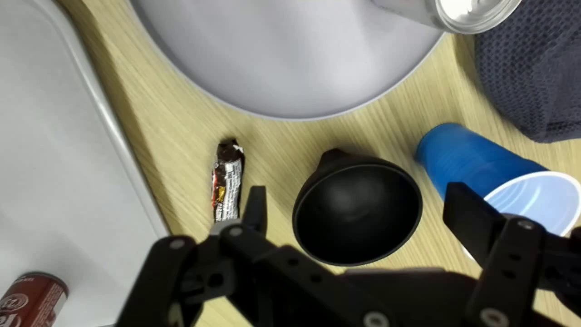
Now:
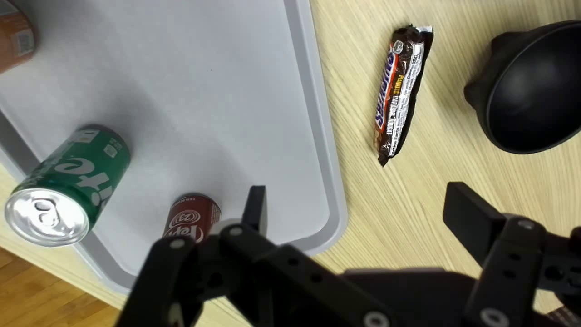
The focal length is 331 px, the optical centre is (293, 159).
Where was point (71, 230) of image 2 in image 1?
out of view
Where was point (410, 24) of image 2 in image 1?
[234, 138]
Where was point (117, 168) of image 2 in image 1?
out of view
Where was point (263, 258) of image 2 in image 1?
on the gripper
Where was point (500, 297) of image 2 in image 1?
on the gripper
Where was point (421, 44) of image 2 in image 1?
[235, 162]
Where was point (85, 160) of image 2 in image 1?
out of view
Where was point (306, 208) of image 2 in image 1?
hidden
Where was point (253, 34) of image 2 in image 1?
[73, 140]
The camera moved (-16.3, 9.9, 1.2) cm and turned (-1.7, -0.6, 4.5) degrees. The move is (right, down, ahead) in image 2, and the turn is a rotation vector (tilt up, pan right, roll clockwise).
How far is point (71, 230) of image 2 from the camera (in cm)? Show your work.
Match in image 1: out of view, so can't triangulate
Depth ≈ 24.4 cm
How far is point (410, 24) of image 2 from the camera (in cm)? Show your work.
Match in image 1: (234, 138)
Lens distortion: small
Corrected for the turn = (234, 138) rotated by (1.7, 0.6, -4.5) degrees = (236, 133)
Parallax in x = 236 - 410 = -174 px
Pixels from centre = 236 - 293 = -57 px
Depth = (focal length * move right - pixels from centre * move ahead) / parallax = (331 * (-16.3) - (-57) * 1.2) / (-174) = (-5395.3 - (-68.4)) / (-174) = -5326.9 / (-174) = 30.6 cm
